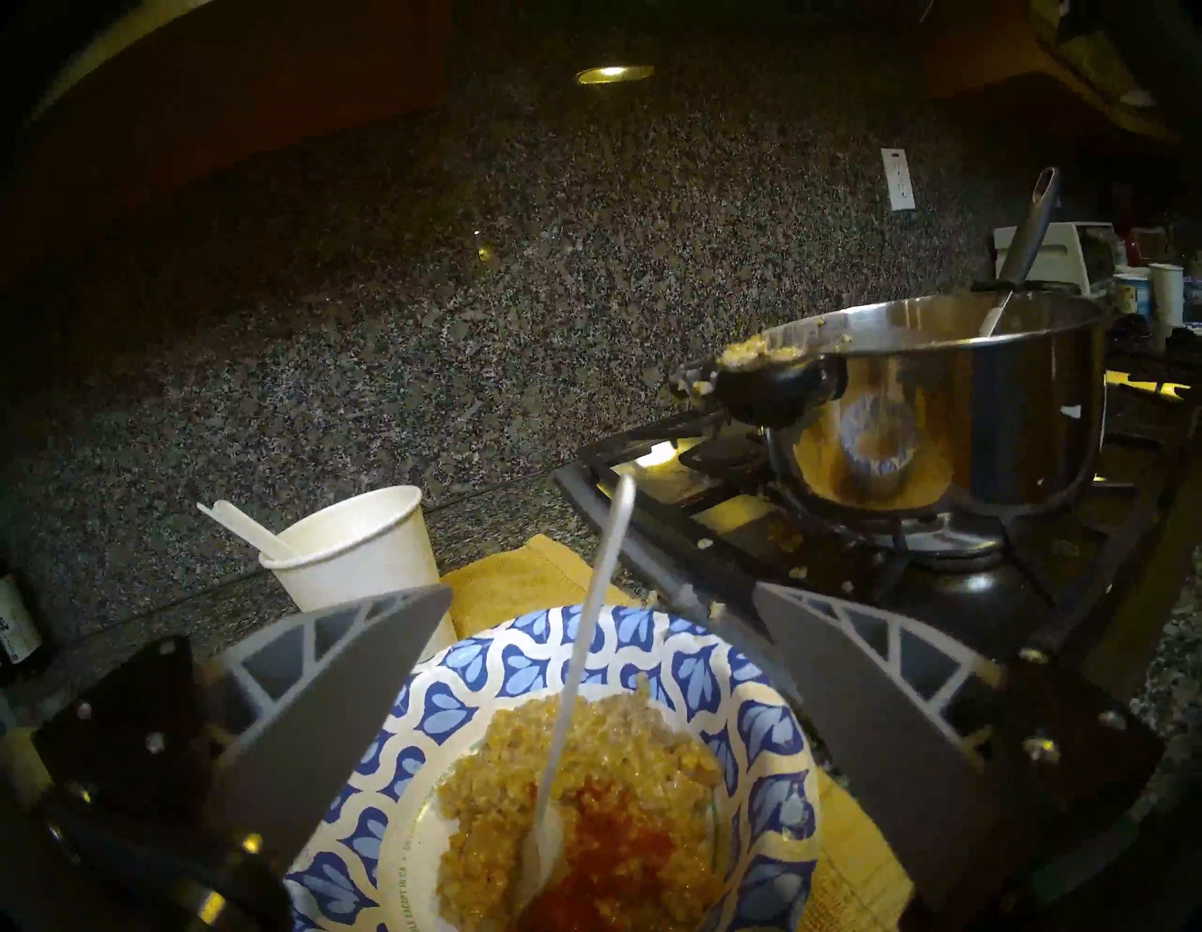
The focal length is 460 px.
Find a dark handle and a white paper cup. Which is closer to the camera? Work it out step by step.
Dark handle: pixel (1028, 237), depth ~ 24.3 cm
White paper cup: pixel (360, 548), depth ~ 20.1 cm
Comparison: 20.1 < 24.3
Answer: white paper cup
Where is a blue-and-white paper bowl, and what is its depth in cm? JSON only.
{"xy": [365, 872], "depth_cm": 13.1}
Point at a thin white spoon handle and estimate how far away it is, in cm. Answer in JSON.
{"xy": [540, 801], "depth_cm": 14.4}
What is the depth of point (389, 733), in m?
0.178
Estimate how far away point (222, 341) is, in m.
0.445
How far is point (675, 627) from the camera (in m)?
0.190
